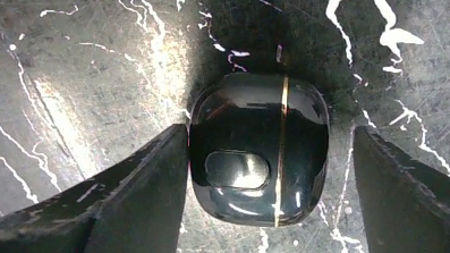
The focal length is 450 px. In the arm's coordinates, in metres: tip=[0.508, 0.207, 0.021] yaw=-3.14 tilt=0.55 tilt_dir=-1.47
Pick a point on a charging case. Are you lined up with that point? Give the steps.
Charging case: at (259, 151)
Spot straight below the gripper: (267, 134)
Offset right in the image: about -0.002 m
Offset up in the image: about 0.002 m
Image right, in the arm's axes = (cos(yaw), sin(yaw)) = (cos(-3.14), sin(-3.14)) = (-1.000, -0.002)
Image up, in the arm's axes = (-sin(yaw), cos(yaw)) = (0.002, -1.000)
Move = offset right * image right + offset up * image up = -0.002 * (-1.000, -0.002) + 0.002 * (0.002, -1.000) = (0.002, -0.002) m
Goal = tip + move = (0.508, 0.207) + (0.002, -0.002) = (0.510, 0.205) m
Length of the move = sqrt(0.002^2 + (-0.002)^2) = 0.003 m
Lined up (within 0.02 m)? 0.003 < 0.02, so yes
